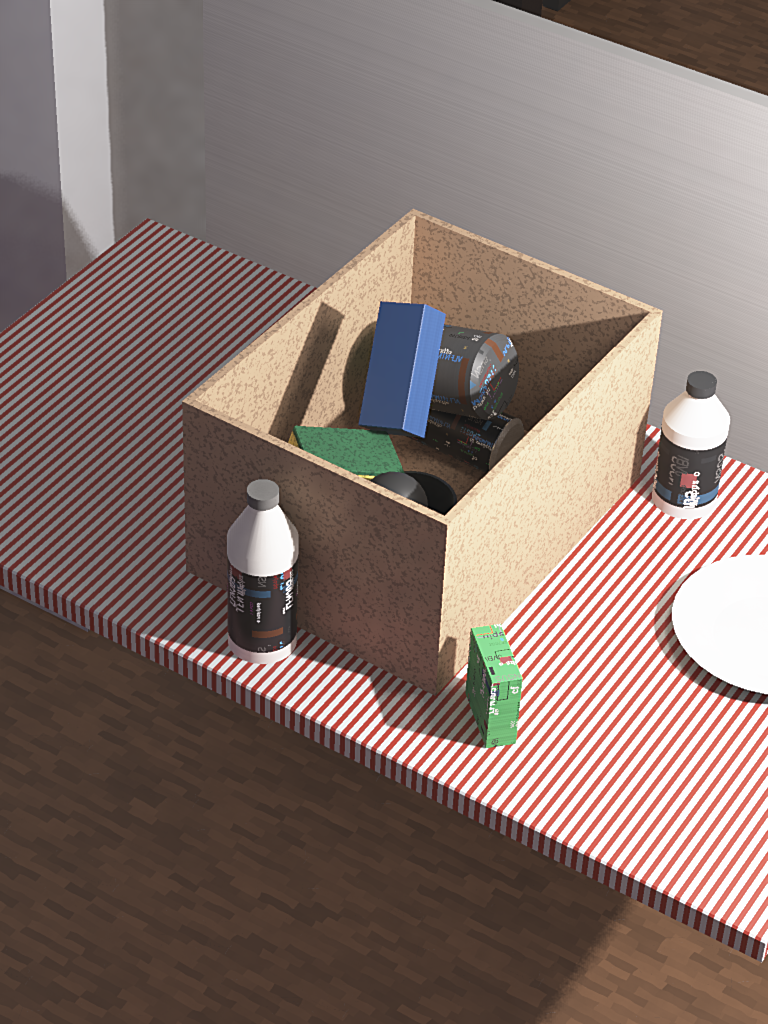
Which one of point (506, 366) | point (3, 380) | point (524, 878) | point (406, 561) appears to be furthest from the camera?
point (524, 878)

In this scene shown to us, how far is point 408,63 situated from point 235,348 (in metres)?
0.375

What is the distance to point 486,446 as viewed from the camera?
8.476ft

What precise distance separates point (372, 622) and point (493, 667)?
0.481 ft

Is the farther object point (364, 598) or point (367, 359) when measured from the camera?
point (367, 359)

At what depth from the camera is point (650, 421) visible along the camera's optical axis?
9.472 ft

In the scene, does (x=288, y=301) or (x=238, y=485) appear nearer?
(x=238, y=485)

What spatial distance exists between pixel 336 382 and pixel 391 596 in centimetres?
34.4

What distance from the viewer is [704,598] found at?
2.481 metres

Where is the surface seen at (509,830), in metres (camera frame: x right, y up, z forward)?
(0.115, -0.293, 2.282)

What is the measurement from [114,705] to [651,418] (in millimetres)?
1063

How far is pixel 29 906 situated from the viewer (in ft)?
10.829

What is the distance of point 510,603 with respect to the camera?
245.6 centimetres

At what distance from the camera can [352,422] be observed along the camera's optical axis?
267.3 cm

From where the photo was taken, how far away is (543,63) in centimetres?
268.1

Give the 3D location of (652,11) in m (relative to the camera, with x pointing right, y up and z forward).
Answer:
(0.554, 1.033, 5.121)

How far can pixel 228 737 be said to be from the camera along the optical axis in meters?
3.544
